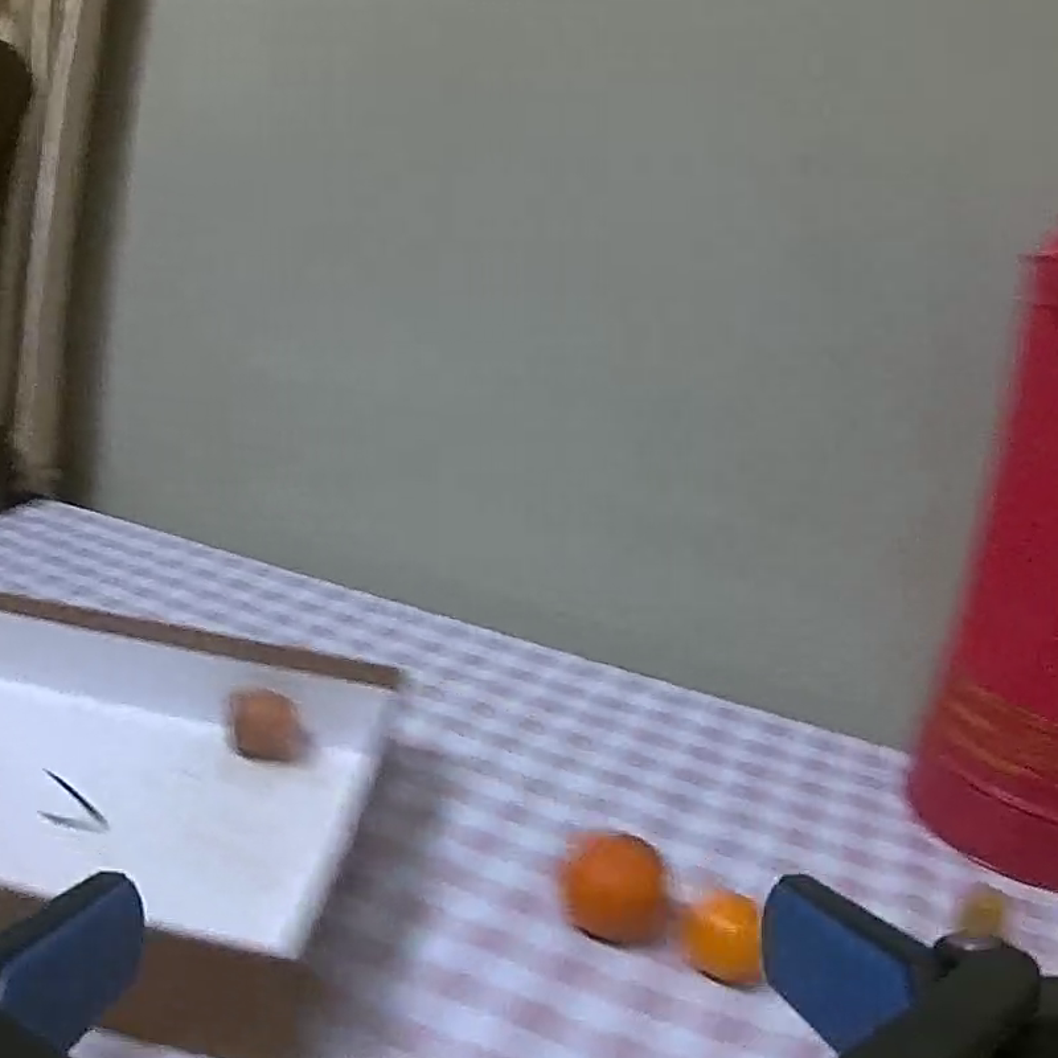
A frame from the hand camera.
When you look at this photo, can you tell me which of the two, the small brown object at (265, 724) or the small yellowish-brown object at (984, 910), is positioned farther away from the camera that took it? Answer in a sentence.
Between the small brown object at (265, 724) and the small yellowish-brown object at (984, 910), the one lying at greater depth is the small brown object.
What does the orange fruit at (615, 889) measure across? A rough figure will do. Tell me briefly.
The orange fruit at (615, 889) measures 4 centimeters across.
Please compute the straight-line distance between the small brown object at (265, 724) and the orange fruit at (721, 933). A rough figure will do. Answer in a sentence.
In the real scene, the small brown object at (265, 724) and the orange fruit at (721, 933) are separated by 21 centimeters, point to point.
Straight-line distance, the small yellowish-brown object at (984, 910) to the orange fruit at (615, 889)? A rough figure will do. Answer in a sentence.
A string stretched from the small yellowish-brown object at (984, 910) to the orange fruit at (615, 889) would measure 16 centimeters.
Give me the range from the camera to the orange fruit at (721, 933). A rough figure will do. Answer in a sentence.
The image puts the orange fruit at (721, 933) at a depth of 32 centimeters.
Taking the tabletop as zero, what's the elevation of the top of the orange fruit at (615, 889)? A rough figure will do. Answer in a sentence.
Measured up from the tabletop, the highest point of the orange fruit at (615, 889) is at 3 centimeters.
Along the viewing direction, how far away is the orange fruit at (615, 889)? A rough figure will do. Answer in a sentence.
By my estimate, the orange fruit at (615, 889) is 33 centimeters from the camera.
